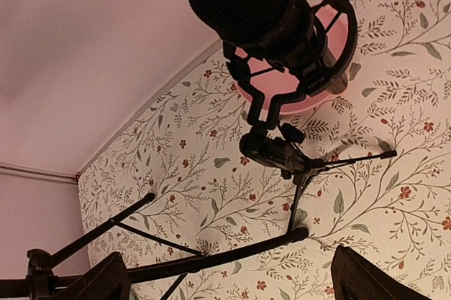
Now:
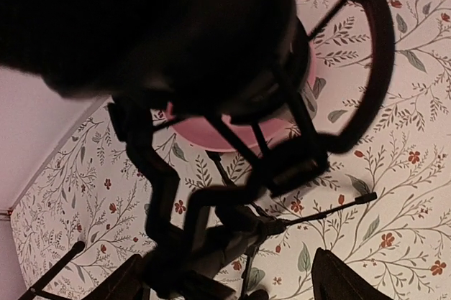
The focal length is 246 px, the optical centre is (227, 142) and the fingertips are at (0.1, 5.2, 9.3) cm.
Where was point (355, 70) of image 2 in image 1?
[384, 58]
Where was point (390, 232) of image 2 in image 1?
[407, 186]
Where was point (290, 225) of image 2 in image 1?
[329, 171]
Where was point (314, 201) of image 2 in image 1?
[349, 155]
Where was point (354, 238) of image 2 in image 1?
[378, 188]
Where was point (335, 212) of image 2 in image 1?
[364, 164]
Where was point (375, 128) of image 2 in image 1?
[398, 103]
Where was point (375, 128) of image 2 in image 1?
[397, 102]
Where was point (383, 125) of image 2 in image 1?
[404, 101]
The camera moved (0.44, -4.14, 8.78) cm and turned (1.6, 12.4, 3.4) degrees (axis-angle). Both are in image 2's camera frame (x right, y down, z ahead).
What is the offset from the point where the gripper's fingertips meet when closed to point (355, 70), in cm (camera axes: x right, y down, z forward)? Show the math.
Same point in image 1: (384, 58)
Lens distortion: too large to triangulate
Depth ≈ 24.4 cm
Right of the camera ≈ 14.5 cm
Down from the camera ≈ -8.1 cm
Offset = (right, down, depth) - fingertips = (14.5, -8.1, 24.4) - (0.1, 5.2, 9.3) = (14.4, -13.3, 15.1) cm
Between the fingers? no
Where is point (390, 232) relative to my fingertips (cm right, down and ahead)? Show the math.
Same point in image 1: (407, 186)
Lens distortion: too large to triangulate
Depth ≈ 20.0 cm
Right of the camera ≈ 16.6 cm
Down from the camera ≈ 9.3 cm
Offset = (right, down, depth) - fingertips = (16.6, 9.3, 20.0) - (0.1, 5.2, 9.3) = (16.5, 4.1, 10.7) cm
Between the fingers? no
